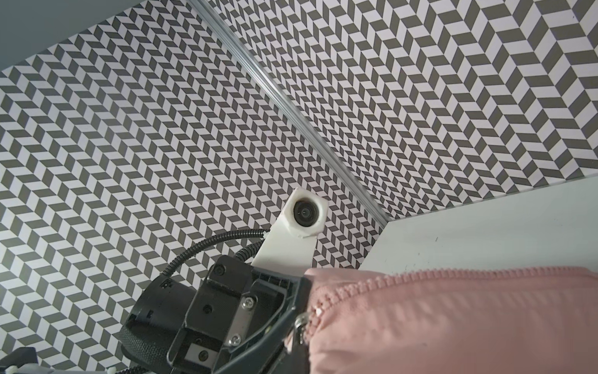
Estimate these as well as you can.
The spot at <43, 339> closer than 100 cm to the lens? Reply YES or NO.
YES

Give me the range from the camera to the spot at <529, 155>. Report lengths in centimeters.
around 51.2 cm

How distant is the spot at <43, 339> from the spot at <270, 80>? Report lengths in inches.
around 33.4 in

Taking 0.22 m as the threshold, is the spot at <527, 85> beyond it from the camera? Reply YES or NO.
YES

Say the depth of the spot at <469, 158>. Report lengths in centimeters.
around 60.1 cm

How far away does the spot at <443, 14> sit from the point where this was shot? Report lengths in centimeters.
around 46.7 cm

